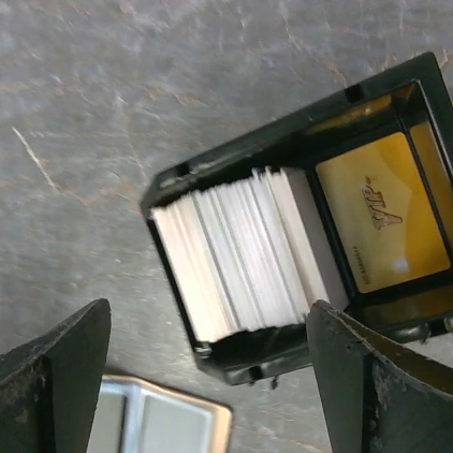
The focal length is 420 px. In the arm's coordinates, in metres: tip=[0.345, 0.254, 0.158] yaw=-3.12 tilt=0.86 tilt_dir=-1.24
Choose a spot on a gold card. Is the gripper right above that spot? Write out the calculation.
Gold card: at (386, 215)
Where the gripper would land: (262, 277)
Offset right in the picture ≈ 0.067 m
Offset up in the picture ≈ 0.035 m
Picture right, in the arm's axes = (cos(yaw), sin(yaw)) = (cos(-3.12), sin(-3.12)) = (-1.000, -0.022)
Picture up, in the arm's axes = (-sin(yaw), cos(yaw)) = (0.022, -1.000)
Move = offset right × picture right + offset up × picture up = 0.067 × (-1.000, -0.022) + 0.035 × (0.022, -1.000) = (-0.066, -0.036) m
Goal = tip + move = (0.345, 0.254) + (-0.066, -0.036) = (0.279, 0.218) m
Length of the move = √((-0.066)² + (-0.036)²) = 0.075 m
Lined up (within 0.02 m)? 0.075 ≥ 0.02, so no
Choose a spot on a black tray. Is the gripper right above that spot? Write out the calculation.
Black tray: at (295, 119)
Where the gripper would land: (262, 277)
Offset right in the picture ≈ 0.022 m
Offset up in the picture ≈ 0.079 m
Picture right, in the arm's axes = (cos(yaw), sin(yaw)) = (cos(-3.12), sin(-3.12)) = (-1.000, -0.022)
Picture up, in the arm's axes = (-sin(yaw), cos(yaw)) = (0.022, -1.000)
Move = offset right × picture right + offset up × picture up = 0.022 × (-1.000, -0.022) + 0.079 × (0.022, -1.000) = (-0.020, -0.079) m
Goal = tip + move = (0.345, 0.254) + (-0.020, -0.079) = (0.325, 0.175) m
Length of the move = √((-0.020)² + (-0.079)²) = 0.081 m
Lined up (within 0.02 m)? 0.081 ≥ 0.02, so no
